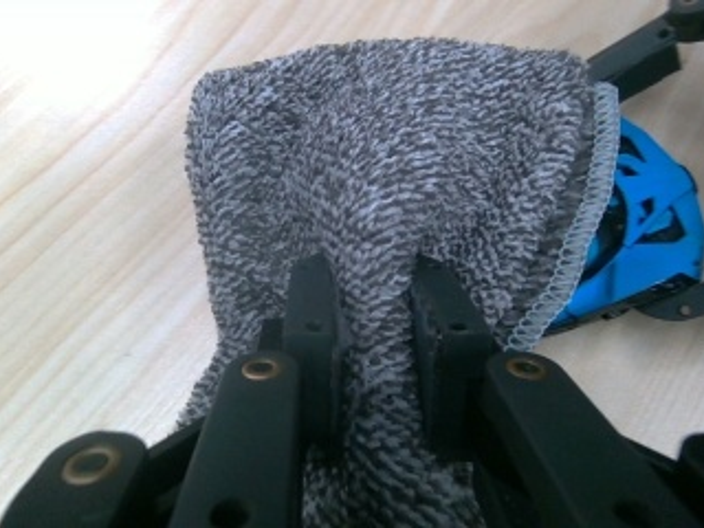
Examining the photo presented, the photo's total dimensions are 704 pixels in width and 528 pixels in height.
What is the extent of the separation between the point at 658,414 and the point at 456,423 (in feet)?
0.38

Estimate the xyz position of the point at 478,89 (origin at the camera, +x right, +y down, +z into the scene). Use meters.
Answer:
(0.026, -0.037, 0.102)

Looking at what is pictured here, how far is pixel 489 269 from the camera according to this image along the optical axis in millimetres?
94

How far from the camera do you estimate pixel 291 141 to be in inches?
4.06

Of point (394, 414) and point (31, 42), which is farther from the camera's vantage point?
point (31, 42)

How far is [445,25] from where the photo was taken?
19.4 centimetres

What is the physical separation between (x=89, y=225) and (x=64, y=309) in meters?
0.03

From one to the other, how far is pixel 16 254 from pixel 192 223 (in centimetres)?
6.1

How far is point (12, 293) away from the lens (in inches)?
5.94

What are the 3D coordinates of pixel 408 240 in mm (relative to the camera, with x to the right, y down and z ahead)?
(10, -4, 89)

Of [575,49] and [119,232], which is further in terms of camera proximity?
[575,49]

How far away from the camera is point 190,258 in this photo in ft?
0.52

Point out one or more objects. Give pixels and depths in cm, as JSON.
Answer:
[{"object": "grey fluffy cloth", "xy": [394, 188], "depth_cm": 9.1}]

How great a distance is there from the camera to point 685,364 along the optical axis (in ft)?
0.52

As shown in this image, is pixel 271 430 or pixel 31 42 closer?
pixel 271 430

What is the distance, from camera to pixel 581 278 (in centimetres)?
14.0

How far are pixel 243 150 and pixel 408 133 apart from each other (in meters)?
0.04

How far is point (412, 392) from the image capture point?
79mm
